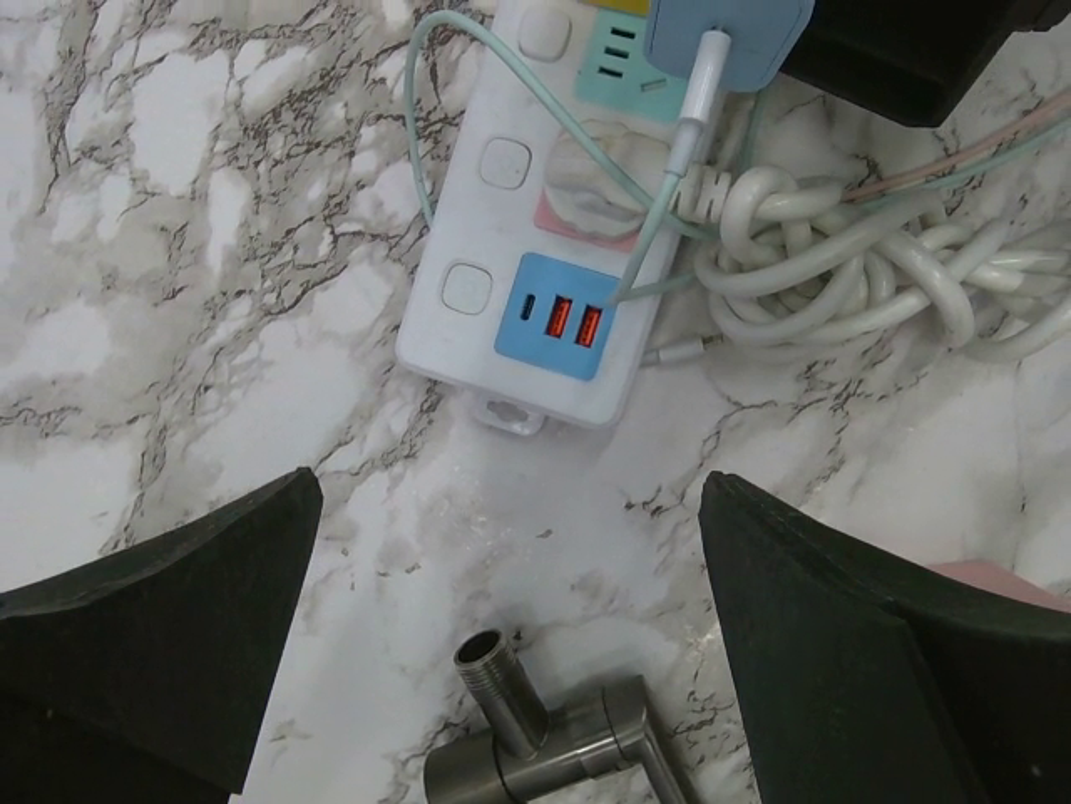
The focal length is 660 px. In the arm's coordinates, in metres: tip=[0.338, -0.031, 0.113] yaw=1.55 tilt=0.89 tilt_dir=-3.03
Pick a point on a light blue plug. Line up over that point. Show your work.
Light blue plug: pixel (763, 29)
Spot straight below the gripper: (565, 461)
Gap right in the image: about 0.052 m
Gap up in the image: about 0.090 m
Image right, in the arm's axes = (cos(yaw), sin(yaw)) = (cos(1.55), sin(1.55)) = (0.021, 1.000)
Image up, in the arm's axes = (-sin(yaw), cos(yaw)) = (-1.000, 0.021)
Move = gap right * image right + gap up * image up = 0.052 * (0.021, 1.000) + 0.090 * (-1.000, 0.021) = (-0.089, 0.054) m
Goal = tip + move = (0.338, -0.031) + (-0.089, 0.054) = (0.249, 0.023) m
Length of the move = sqrt((-0.089)^2 + 0.054^2) = 0.104 m
Lined up already (within 0.02 m)? 0.104 >= 0.02, so no
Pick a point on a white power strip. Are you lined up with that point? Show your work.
White power strip: pixel (511, 322)
Spot straight below the gripper: (565, 461)
Gap right in the image: about -0.012 m
Gap up in the image: about 0.047 m
Image right, in the arm's axes = (cos(yaw), sin(yaw)) = (cos(1.55), sin(1.55)) = (0.021, 1.000)
Image up, in the arm's axes = (-sin(yaw), cos(yaw)) = (-1.000, 0.021)
Move = gap right * image right + gap up * image up = -0.012 * (0.021, 1.000) + 0.047 * (-1.000, 0.021) = (-0.047, -0.011) m
Goal = tip + move = (0.338, -0.031) + (-0.047, -0.011) = (0.291, -0.042) m
Length of the move = sqrt((-0.047)^2 + (-0.011)^2) = 0.048 m
Lined up (within 0.02 m)? 0.048 >= 0.02, so no
